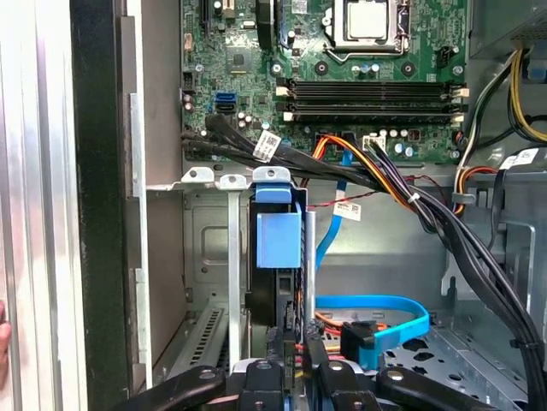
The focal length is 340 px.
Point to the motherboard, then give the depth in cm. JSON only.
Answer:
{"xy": [342, 60], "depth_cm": 28.6}

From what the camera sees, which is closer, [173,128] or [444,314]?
[173,128]

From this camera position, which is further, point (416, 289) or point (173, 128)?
point (416, 289)

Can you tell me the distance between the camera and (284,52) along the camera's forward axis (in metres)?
0.288

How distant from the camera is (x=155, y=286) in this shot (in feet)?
0.754

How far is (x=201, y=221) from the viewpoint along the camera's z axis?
31.5 cm

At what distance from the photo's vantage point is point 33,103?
310 mm

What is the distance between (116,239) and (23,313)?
271 millimetres

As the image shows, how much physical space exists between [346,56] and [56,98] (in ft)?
0.870

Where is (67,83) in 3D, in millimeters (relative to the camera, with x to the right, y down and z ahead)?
(-189, -117, 309)

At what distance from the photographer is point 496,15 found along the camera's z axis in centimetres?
26.4

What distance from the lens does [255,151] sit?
23.1 centimetres

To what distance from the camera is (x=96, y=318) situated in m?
0.146

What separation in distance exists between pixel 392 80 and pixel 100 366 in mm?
291

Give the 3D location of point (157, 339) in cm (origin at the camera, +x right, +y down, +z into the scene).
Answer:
(-7.6, 8.5, 22.2)

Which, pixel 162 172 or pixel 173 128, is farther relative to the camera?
pixel 173 128

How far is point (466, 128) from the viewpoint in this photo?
0.978 feet

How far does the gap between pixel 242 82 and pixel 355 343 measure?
0.227 meters
